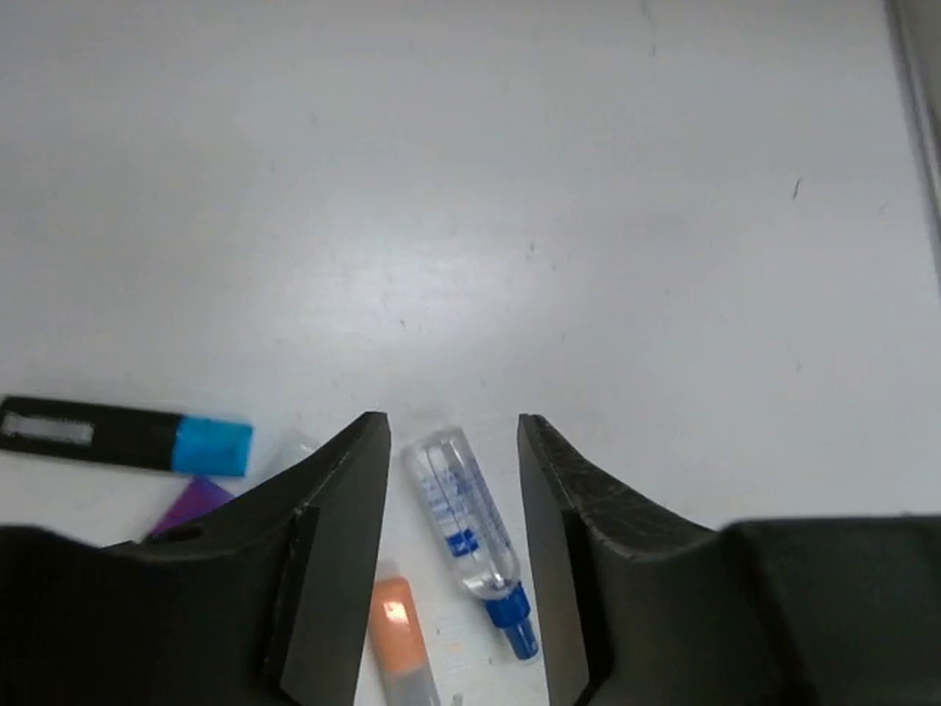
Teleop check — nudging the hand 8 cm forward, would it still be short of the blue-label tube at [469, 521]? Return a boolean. False
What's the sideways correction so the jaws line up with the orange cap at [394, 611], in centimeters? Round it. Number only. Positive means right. -3
